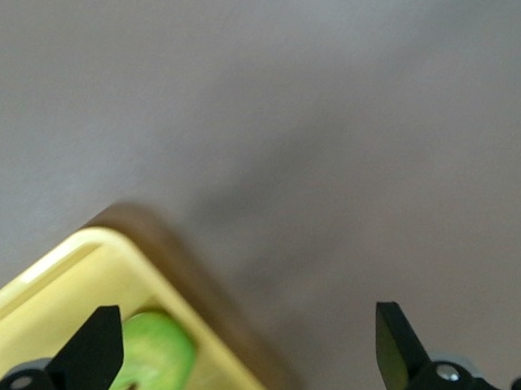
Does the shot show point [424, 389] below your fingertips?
Yes
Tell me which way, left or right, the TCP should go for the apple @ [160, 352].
Left
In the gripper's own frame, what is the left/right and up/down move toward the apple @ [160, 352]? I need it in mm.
80 mm to the left; 116 mm down
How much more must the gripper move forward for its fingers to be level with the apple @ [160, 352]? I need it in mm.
162 mm
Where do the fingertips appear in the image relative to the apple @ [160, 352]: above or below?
Above
